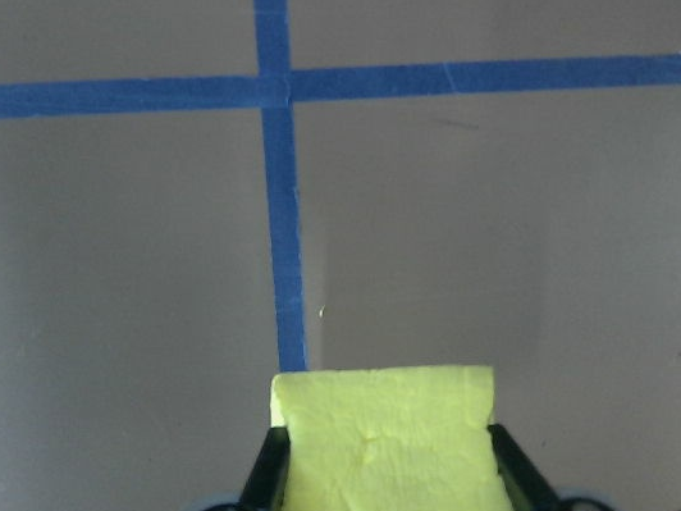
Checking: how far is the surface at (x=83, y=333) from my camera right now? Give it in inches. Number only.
8.0
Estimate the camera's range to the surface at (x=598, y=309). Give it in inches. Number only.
8.7
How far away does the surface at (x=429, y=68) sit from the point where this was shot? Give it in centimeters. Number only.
18.7
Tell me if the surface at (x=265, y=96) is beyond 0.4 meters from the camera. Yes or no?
no
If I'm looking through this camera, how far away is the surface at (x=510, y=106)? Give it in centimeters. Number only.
19.3
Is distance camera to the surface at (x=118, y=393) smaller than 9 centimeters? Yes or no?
no
